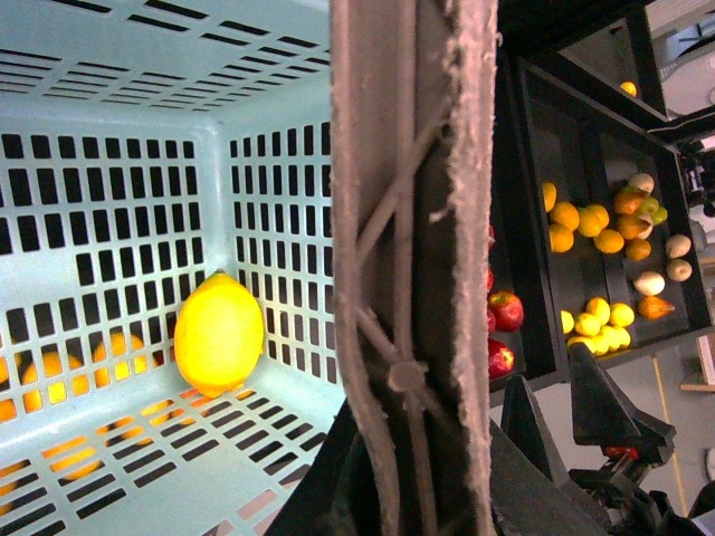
Find the depth of the spot at pixel (x=282, y=453).
1: 61.2 centimeters
2: 28.1 centimeters
2

Estimate how far from the lens the yellow lemon at (x=220, y=333) is.
1: 20.7 centimeters
2: 32.1 centimeters
3: 49.7 centimeters
4: 13.4 centimeters
2

Let me know how far beyond the spot at pixel (x=173, y=475) the spot at pixel (x=279, y=285) sits along the viewing direction.
1: 6.2 centimeters
2: 9.7 centimeters
1

What's the depth to the spot at pixel (x=213, y=376)?
1: 32.3 centimeters
2: 5.3 centimeters
3: 9.7 centimeters
4: 17.7 centimeters
1

Is the spot at pixel (x=68, y=195) out past 70 centimeters from the camera?
1: No
2: Yes
1

What distance is the spot at pixel (x=112, y=446) from the camera at?
1: 54.5 centimeters
2: 29.2 centimeters
2

The yellow lemon at (x=220, y=333) from the spot at pixel (x=68, y=195), distance?
1: 13.3 centimeters
2: 8.1 centimeters
1

